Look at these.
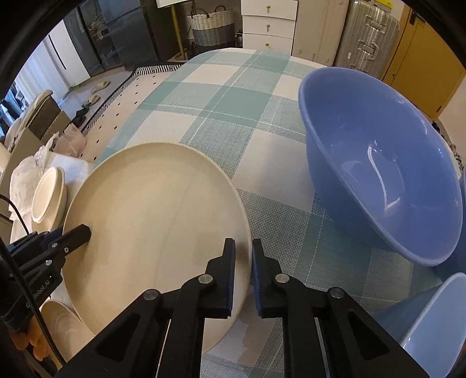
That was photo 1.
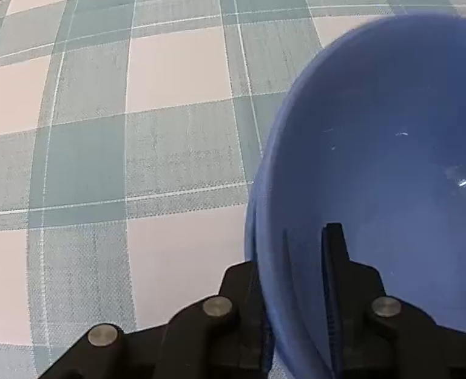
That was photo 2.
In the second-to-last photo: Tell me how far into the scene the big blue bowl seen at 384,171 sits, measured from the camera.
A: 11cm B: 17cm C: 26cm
B: 17cm
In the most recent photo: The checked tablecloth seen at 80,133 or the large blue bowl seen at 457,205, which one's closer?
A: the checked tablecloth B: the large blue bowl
B: the large blue bowl
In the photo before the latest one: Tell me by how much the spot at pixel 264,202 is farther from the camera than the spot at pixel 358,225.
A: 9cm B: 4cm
A: 9cm
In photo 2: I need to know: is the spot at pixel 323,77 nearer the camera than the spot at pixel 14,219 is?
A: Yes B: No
A: Yes
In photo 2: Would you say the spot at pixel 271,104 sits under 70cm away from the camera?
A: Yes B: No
A: Yes
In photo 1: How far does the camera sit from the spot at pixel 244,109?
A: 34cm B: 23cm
B: 23cm
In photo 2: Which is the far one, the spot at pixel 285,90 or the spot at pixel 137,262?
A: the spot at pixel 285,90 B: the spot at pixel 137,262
A: the spot at pixel 285,90
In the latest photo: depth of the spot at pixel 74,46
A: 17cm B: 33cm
B: 33cm
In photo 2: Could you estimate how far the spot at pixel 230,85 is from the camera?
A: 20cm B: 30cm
B: 30cm
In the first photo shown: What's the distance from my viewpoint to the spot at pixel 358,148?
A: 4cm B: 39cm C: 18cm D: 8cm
C: 18cm
